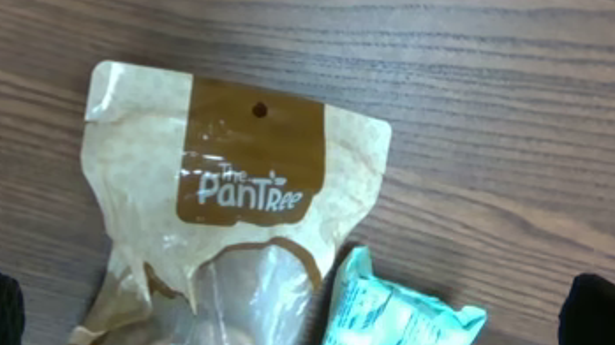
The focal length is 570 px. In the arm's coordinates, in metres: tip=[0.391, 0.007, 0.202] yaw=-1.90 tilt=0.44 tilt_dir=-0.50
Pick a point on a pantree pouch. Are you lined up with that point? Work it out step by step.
Pantree pouch: at (235, 169)
Where the gripper would land: (255, 167)
Error right in the picture ≈ -0.009 m
Error up in the picture ≈ -0.001 m
Picture right, in the arm's axes = (cos(yaw), sin(yaw)) = (cos(-1.90), sin(-1.90)) = (-0.323, -0.946)
Picture up, in the arm's axes = (-sin(yaw), cos(yaw)) = (0.946, -0.323)
Move = error right × picture right + error up × picture up = -0.009 × (-0.323, -0.946) + (-0.001) × (0.946, -0.323) = (0.002, 0.009) m
Target = tip + move = (0.391, 0.007) + (0.002, 0.009) = (0.393, 0.016) m
Length of the move = √(0.002² + 0.009²) = 0.009 m
Lined up (within 0.02 m)? 0.009 < 0.02, so yes
